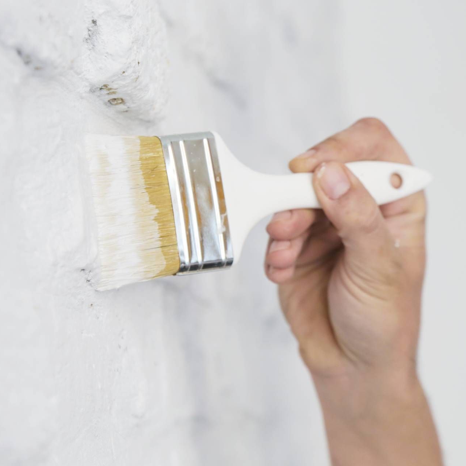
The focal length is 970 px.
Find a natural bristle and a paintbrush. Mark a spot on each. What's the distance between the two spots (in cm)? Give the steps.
Natural bristle: at (131, 209), depth ≈ 48.6 cm
Paintbrush: at (196, 202), depth ≈ 49.9 cm
Offset in the image plane ≈ 3.3 cm
Depth offset = 49.9 − 48.6 = 1.3 cm
Straight-line distance = √(offset in the image plane² + depth offset²) = √(3.3² + 1.3²) = 3.5 cm
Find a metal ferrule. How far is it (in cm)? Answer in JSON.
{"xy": [197, 202], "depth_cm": 50.0}
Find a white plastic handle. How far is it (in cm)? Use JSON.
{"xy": [363, 170], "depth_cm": 56.8}
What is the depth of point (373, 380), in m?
0.629
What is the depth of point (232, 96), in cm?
69.6
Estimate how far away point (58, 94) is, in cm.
46.6
